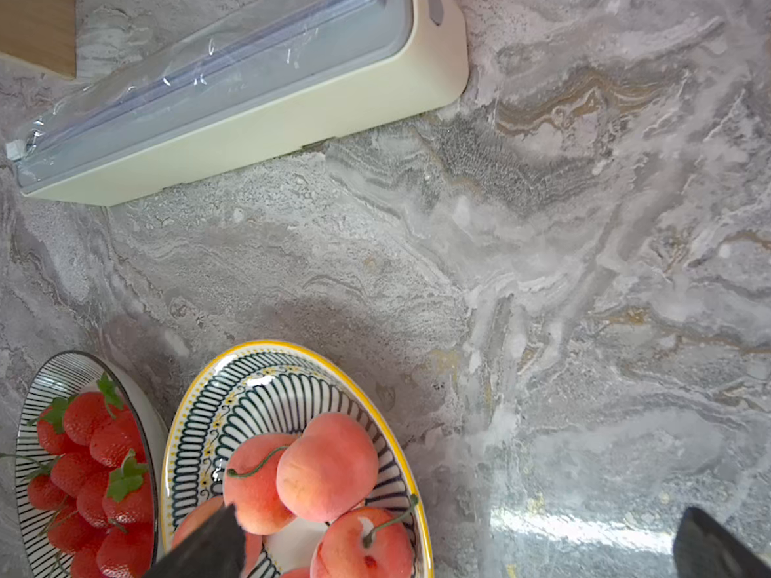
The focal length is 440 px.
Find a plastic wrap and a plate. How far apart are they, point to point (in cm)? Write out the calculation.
Plastic wrap: at (331, 21), depth ≈ 19.8 cm
Plate: at (261, 390), depth ≈ 28.8 cm
Offset across the image ≈ 18.9 cm
Depth offset = 28.8 − 19.8 = 9.0 cm
Total distance = √(offset across the image² + depth offset²) = √(18.9² + 9.0²) = 20.9 cm
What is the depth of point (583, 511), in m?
0.211
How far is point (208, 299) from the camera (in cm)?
33.1
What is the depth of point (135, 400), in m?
0.320
